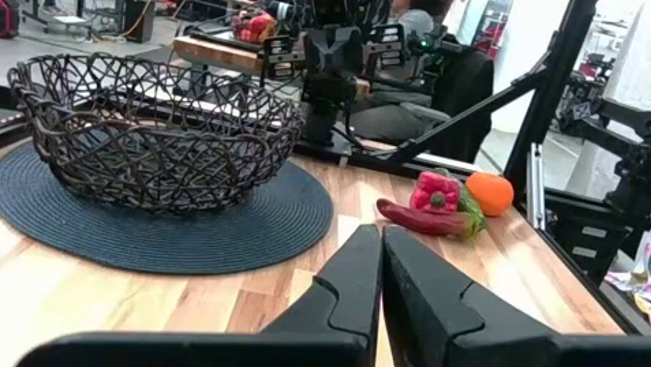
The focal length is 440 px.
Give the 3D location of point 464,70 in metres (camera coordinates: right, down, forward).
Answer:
(0.585, -0.475, 1.811)

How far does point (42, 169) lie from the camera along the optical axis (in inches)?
19.73

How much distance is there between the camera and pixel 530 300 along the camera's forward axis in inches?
18.93

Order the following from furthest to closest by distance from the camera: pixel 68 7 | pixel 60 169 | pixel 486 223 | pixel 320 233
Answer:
pixel 68 7 → pixel 486 223 → pixel 320 233 → pixel 60 169

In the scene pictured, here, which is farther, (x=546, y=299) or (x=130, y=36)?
(x=130, y=36)

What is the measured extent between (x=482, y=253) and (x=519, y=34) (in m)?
4.953

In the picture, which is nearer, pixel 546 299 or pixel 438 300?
pixel 438 300

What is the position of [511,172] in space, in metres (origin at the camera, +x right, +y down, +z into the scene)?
(0.332, -0.020, 0.772)

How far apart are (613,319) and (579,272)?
10.0 cm

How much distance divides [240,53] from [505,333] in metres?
1.791

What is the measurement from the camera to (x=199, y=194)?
0.464 meters

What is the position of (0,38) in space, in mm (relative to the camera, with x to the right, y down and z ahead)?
(-3112, -1390, 4307)

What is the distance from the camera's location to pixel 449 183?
61.0 cm

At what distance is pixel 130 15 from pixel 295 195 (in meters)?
5.416

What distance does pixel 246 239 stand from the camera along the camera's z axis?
0.462 meters

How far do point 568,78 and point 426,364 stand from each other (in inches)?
30.35

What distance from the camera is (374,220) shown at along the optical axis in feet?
1.913

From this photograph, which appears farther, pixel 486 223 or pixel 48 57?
pixel 486 223

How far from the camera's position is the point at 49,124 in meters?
0.406

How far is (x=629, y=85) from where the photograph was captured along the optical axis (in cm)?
292.9

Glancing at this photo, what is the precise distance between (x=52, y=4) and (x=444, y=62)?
16.481 ft

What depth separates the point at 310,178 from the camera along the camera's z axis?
2.167ft

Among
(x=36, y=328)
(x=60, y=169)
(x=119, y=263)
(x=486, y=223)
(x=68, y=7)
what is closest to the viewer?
(x=36, y=328)
